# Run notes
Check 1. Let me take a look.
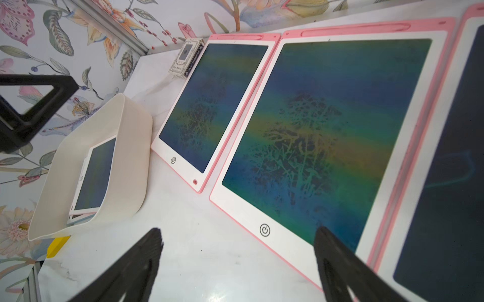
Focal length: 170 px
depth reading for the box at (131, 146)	336 mm
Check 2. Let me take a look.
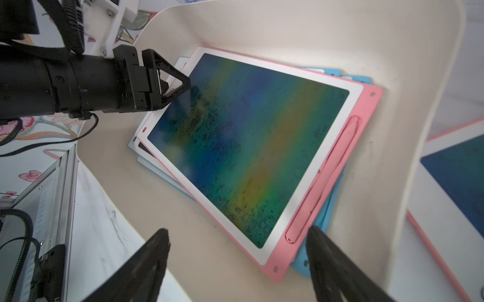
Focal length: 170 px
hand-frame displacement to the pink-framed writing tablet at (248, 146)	right 12 mm; up 6 mm; forward 100 mm
